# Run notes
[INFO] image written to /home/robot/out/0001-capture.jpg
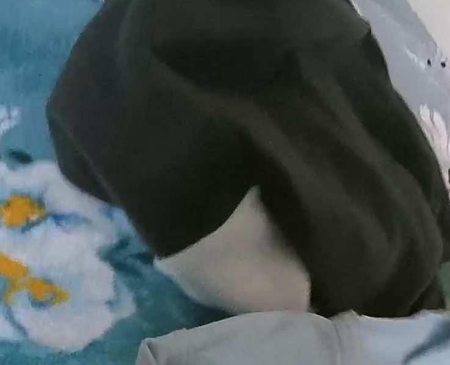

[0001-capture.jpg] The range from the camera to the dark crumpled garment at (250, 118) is 18.2 cm.
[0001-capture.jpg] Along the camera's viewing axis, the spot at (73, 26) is 26.9 cm out.
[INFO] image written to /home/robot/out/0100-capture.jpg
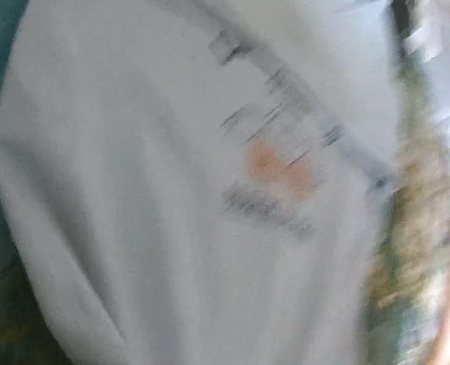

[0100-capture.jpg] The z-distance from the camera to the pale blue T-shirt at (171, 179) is 15.9 cm.
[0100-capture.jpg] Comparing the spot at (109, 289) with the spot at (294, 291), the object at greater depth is the spot at (294, 291).
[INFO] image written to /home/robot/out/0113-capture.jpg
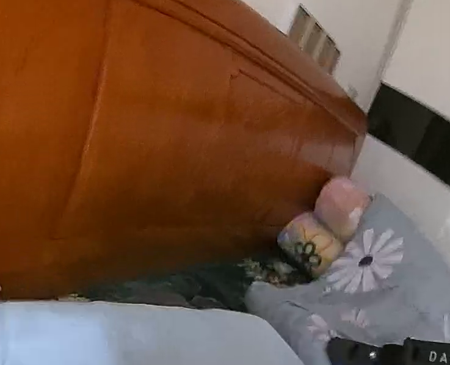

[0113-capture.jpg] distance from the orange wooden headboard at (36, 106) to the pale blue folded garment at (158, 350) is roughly 36.9 cm
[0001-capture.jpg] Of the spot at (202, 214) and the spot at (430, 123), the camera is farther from the spot at (430, 123).
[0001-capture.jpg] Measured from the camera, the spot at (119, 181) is 17.2 cm away.
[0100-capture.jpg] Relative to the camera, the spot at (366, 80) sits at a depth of 34.7 cm.
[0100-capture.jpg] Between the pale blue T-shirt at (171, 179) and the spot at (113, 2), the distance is 8.4 cm.
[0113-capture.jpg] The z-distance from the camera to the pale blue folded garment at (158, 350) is 20.4 cm.
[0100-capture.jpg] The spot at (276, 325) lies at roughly 21.2 cm from the camera.
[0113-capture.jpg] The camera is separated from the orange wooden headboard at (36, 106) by 43.7 cm.
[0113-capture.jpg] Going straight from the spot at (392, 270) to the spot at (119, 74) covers 84.5 cm.
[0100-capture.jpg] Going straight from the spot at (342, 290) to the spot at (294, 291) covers 7.6 cm.
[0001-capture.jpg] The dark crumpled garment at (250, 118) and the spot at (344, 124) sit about 11.0 cm from each other.
